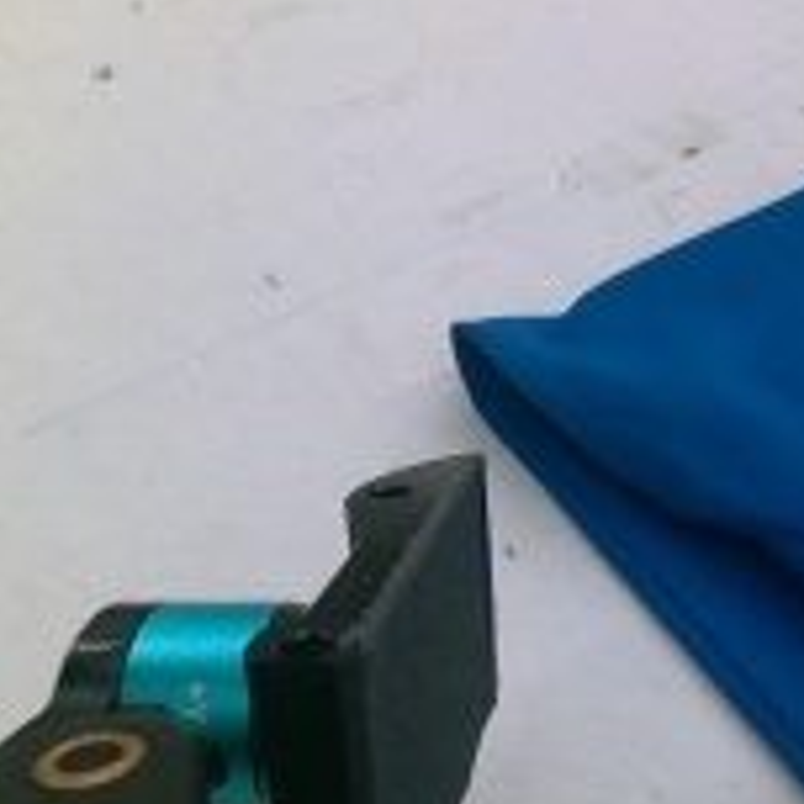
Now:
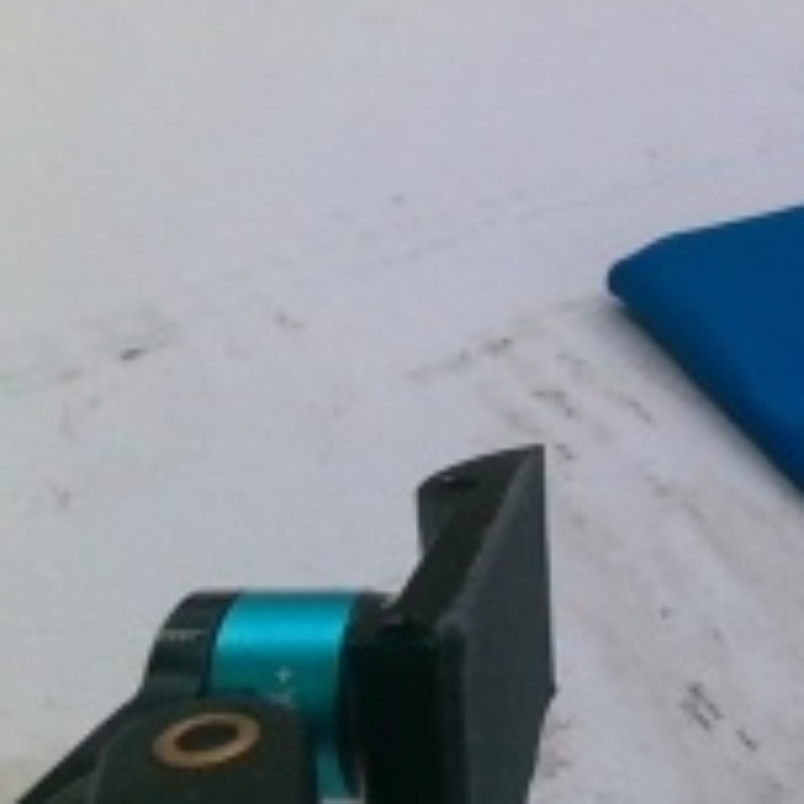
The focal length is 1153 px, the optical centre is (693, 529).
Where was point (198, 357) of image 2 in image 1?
[747, 149]
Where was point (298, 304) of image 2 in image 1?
out of view
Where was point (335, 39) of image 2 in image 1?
out of view
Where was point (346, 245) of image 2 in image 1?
out of view
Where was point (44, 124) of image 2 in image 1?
out of view
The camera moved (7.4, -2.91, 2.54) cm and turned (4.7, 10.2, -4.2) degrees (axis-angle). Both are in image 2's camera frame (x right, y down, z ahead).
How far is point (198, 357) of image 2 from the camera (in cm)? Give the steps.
Same point in image 1: (747, 149)
Lens distortion: small
Corrected for the turn = (747, 149) rotated by (-4.7, -10.2, 4.2) degrees = (566, 247)
Shift in x = 566 - 198 = 368 px
Pixels from centre = 566 - 693 = -127 px
Depth = (focal length * move right - pixels from centre * move ahead) / shift = (1153 * 7.4 - (-127) * 2.54) / 368 = (8532.2 - (-322.58)) / 368 = 8854.78 / 368 = 24.1 cm
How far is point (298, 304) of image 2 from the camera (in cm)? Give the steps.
Same point in image 1: out of view, so can't triangulate
Depth ~ 25.7 cm
